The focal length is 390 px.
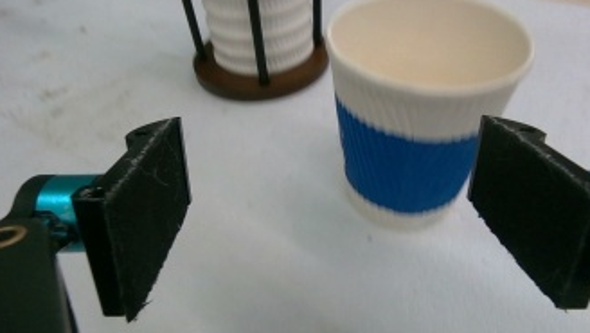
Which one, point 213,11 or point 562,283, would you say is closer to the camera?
point 562,283

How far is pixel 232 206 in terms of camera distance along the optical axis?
0.212 metres

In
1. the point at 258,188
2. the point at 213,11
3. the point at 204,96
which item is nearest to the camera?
the point at 258,188

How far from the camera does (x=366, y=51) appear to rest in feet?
0.577

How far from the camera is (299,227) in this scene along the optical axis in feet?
0.650

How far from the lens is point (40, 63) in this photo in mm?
343

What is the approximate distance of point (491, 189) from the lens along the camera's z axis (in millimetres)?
99

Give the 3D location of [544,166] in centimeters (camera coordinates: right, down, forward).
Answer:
(5.2, 0.0, 8.1)

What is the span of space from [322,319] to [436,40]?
13.3cm

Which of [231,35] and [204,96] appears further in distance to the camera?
[204,96]

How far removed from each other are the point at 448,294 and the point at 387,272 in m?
0.027

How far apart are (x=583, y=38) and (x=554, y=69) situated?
0.192ft

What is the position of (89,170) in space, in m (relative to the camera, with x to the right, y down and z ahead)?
(-0.127, 0.002, 0.240)

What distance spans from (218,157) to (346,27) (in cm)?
11.4

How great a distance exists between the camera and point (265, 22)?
0.827 feet

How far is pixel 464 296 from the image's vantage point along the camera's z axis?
0.167 meters

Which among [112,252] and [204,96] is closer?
[112,252]

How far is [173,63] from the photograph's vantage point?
12.78 inches

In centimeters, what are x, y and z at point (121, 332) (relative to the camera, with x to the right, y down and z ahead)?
(-7.4, 7.1, 16.7)

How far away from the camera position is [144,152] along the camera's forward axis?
0.284 feet

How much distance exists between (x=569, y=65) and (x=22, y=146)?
38.9 cm

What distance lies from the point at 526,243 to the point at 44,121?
1.008ft

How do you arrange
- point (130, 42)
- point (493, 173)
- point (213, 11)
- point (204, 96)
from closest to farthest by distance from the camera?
point (493, 173)
point (213, 11)
point (204, 96)
point (130, 42)
